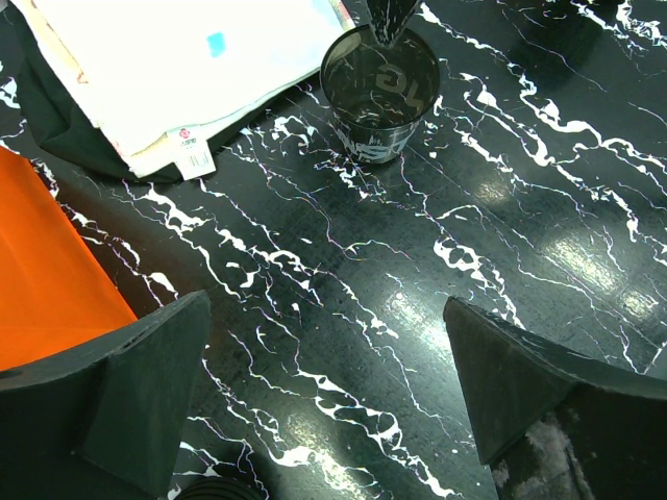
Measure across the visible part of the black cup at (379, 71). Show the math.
Physical span ≈ 9.6 cm
Edge pixels: (365, 25), (402, 148)
Span in the image = √((402 − 365)² + (148 − 25)²) = 128 px
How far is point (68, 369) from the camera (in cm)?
7.7
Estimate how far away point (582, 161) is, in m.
0.376
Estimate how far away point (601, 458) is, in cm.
6.6
